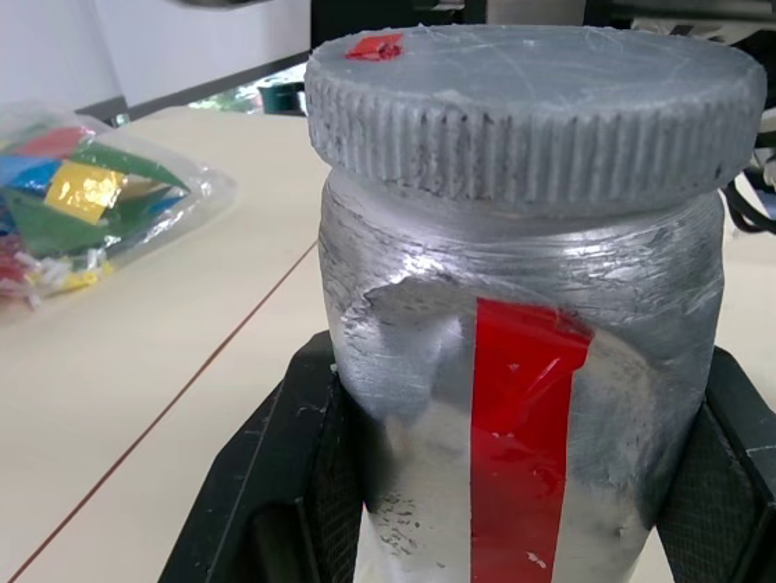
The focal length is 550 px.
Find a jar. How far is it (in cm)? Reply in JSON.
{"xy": [520, 240], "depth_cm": 5.5}
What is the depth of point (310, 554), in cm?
6.3
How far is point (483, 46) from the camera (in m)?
0.069
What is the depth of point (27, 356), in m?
0.325
